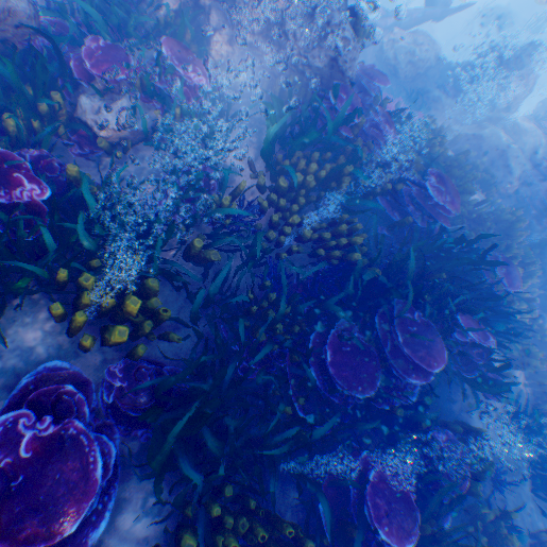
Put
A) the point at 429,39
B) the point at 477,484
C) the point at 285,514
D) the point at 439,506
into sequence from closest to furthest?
the point at 285,514 < the point at 439,506 < the point at 477,484 < the point at 429,39

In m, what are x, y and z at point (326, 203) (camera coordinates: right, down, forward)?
(0.95, -1.29, 6.26)

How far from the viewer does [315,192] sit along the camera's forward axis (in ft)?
20.5

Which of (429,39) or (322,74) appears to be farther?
(429,39)

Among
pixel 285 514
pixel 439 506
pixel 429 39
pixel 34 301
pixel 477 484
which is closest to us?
pixel 34 301

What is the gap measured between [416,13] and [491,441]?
665 inches

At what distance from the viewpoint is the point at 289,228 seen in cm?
543

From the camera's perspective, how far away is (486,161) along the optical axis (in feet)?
40.2

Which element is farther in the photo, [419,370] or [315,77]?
[315,77]

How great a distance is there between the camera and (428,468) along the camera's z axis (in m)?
5.40

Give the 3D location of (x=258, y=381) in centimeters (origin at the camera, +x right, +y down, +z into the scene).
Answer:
(-22, 149, 474)

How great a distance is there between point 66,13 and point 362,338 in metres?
7.57

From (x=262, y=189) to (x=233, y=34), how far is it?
2898 mm

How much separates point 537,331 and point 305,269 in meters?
8.27

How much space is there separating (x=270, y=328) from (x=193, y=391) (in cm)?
147

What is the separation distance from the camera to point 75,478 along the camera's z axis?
291cm

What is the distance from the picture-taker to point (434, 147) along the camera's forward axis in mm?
8188

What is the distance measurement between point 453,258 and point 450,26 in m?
46.0

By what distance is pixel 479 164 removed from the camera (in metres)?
10.4

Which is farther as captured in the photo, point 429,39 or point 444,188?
point 429,39

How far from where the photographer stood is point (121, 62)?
193 inches

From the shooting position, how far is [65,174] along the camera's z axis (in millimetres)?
4557

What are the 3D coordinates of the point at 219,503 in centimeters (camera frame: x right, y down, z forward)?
(-66, 275, 413)
